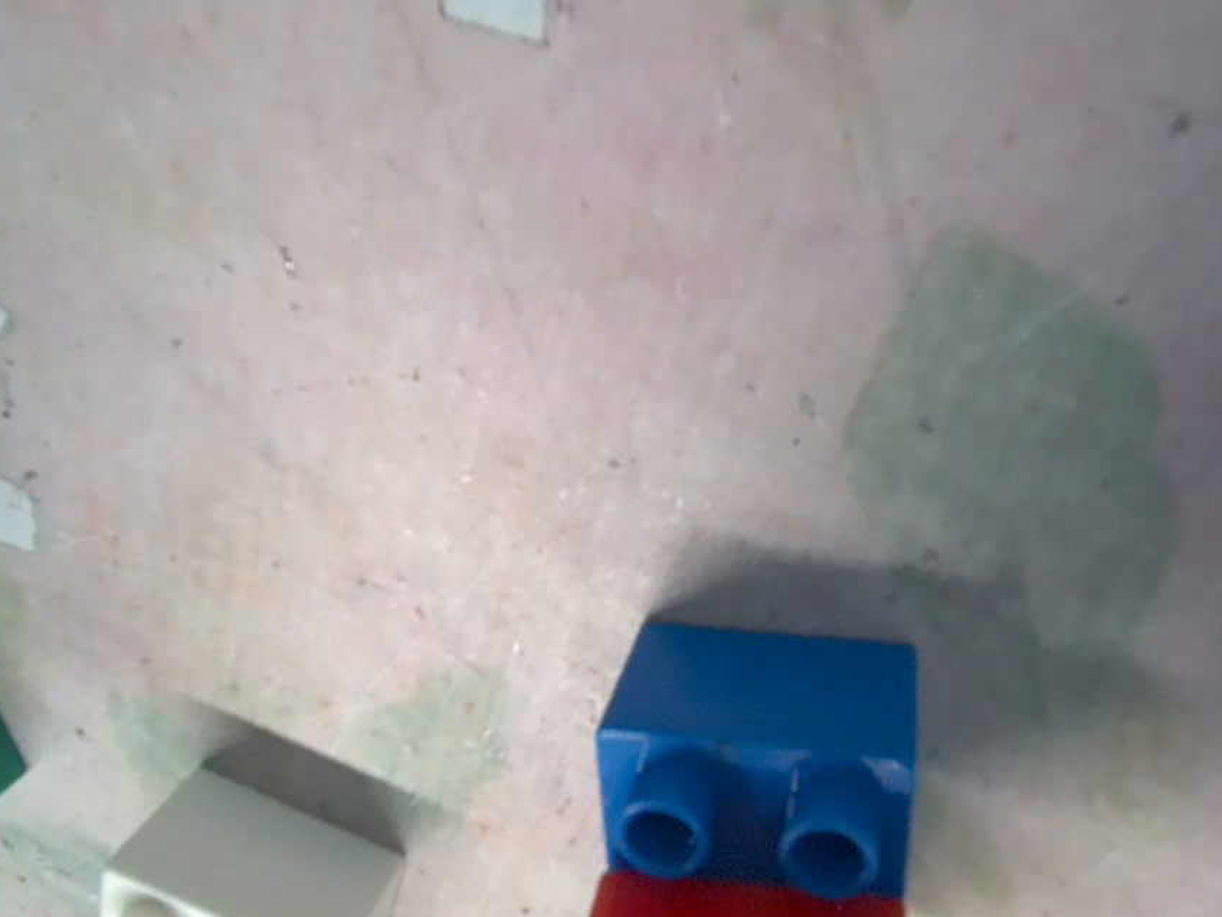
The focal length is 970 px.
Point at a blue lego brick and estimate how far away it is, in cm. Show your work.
Pixel: (759, 732)
Edges: (598, 748), (914, 775)
Span in the image = √((914 − 598)² + (775 − 748)²) = 317 px
True span ≈ 3.0 cm
Depth = focal length × true span ÷ span in the image = 970 × 3.0 ÷ 317 = 9.2 cm
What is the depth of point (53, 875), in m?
0.16
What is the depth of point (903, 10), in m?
0.08
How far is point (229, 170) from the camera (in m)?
0.10
